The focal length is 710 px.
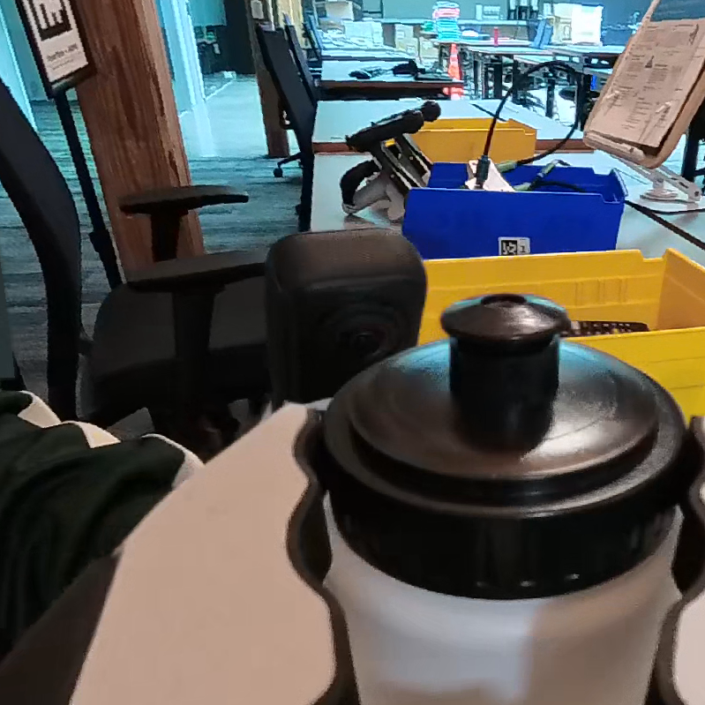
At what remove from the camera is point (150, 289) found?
1084mm

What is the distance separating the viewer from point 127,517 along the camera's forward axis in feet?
1.23

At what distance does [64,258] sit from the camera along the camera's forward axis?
1135 millimetres

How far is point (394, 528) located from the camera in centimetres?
10.7

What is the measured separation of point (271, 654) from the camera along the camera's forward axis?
7.7cm

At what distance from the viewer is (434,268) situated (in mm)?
678

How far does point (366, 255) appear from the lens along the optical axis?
0.20 m

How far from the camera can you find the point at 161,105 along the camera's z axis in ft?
6.10
